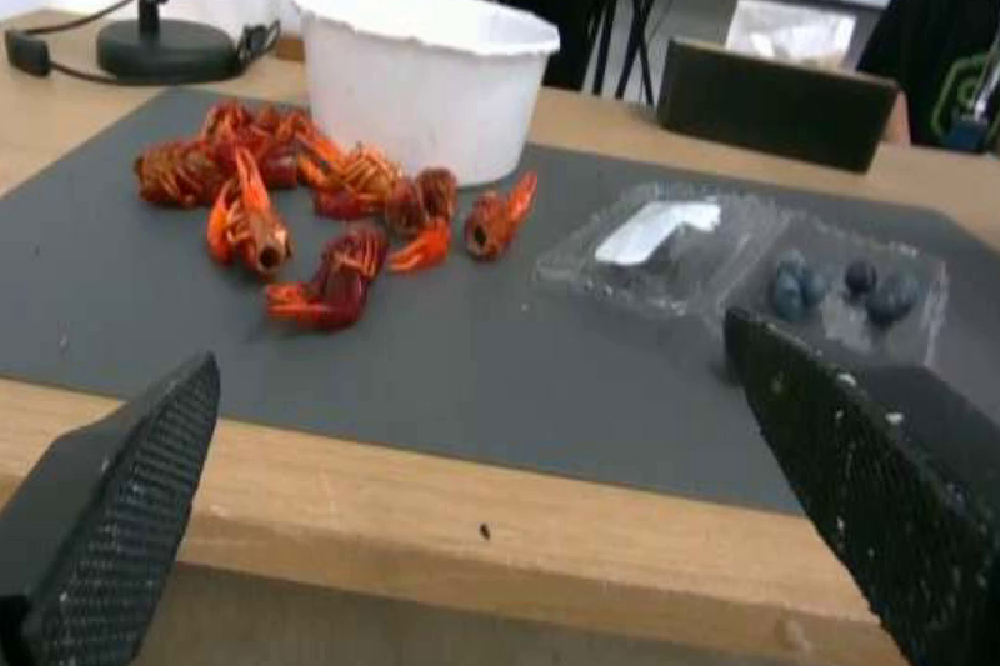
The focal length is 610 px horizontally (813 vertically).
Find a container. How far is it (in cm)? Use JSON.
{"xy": [424, 74], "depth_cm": 43.5}
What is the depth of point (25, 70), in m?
0.586
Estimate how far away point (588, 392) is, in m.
0.308
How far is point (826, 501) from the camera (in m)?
0.093
